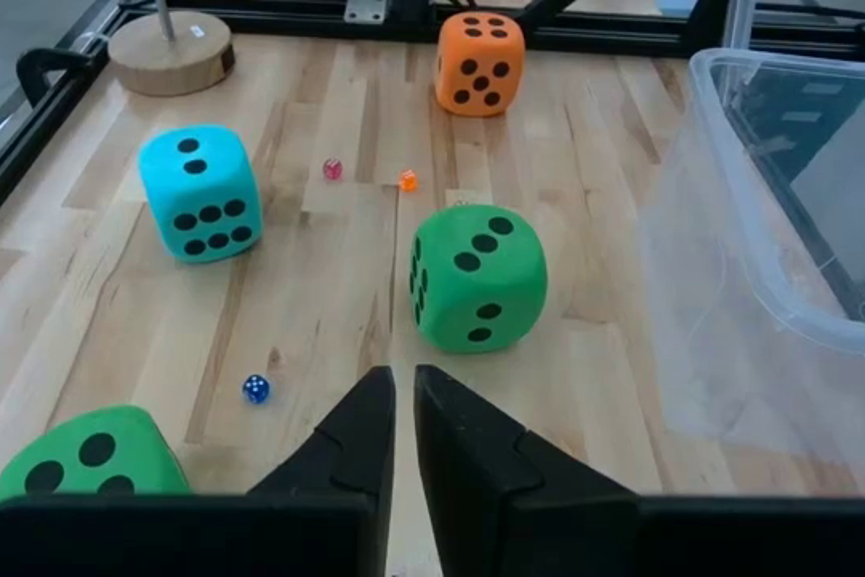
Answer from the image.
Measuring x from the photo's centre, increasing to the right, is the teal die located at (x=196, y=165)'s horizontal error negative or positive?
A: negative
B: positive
A: negative
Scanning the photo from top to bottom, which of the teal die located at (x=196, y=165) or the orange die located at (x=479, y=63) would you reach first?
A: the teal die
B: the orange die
B: the orange die
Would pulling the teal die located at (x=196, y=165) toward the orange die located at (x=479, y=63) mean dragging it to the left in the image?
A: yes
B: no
B: no
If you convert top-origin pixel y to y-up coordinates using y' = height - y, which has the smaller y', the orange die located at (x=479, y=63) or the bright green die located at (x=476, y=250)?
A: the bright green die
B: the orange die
A: the bright green die
